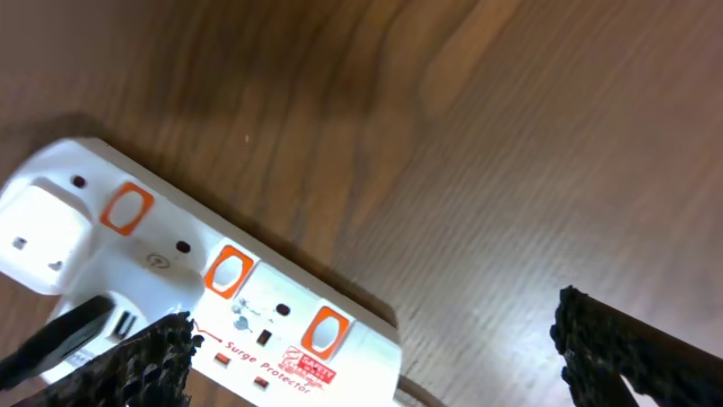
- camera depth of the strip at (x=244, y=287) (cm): 17.3
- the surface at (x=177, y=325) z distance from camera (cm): 9.2
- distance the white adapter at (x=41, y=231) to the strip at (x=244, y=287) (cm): 9.5
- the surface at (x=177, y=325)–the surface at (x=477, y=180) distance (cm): 14.5
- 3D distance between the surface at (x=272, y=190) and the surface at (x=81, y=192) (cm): 8.4
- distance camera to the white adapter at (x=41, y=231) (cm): 16.5
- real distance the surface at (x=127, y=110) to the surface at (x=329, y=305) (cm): 14.1
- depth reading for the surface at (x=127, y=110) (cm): 18.3
